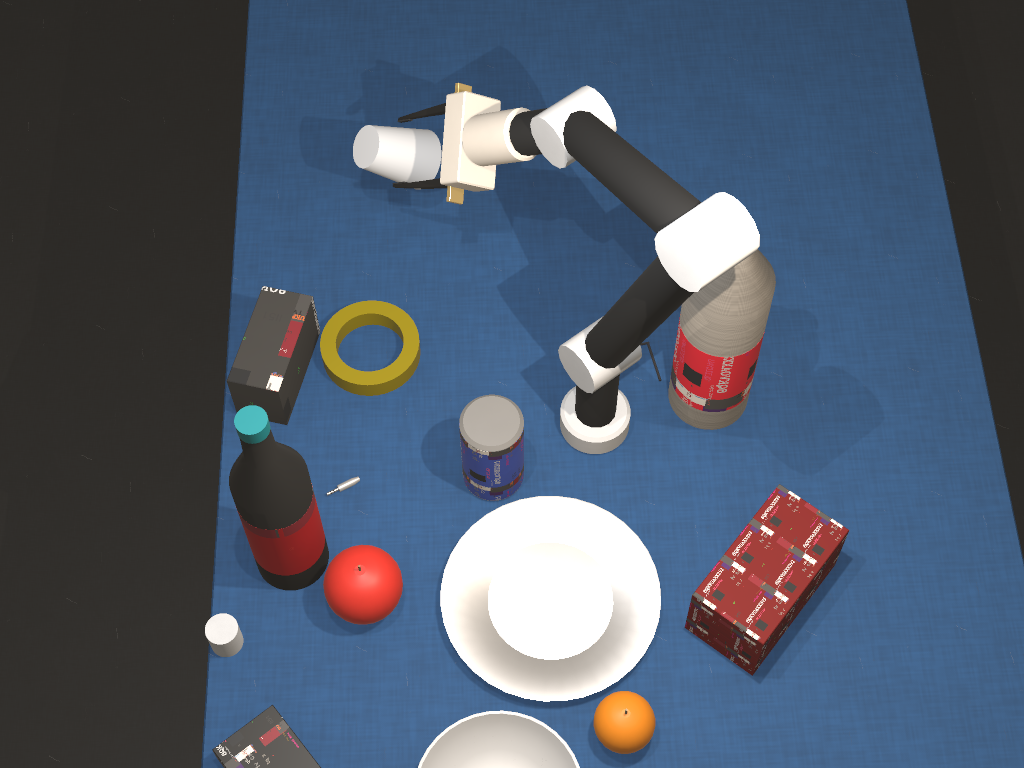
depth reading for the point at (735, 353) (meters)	1.63
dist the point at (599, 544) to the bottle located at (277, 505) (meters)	0.36
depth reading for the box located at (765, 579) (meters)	1.59
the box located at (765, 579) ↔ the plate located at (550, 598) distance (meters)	0.23
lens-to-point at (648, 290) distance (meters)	1.41
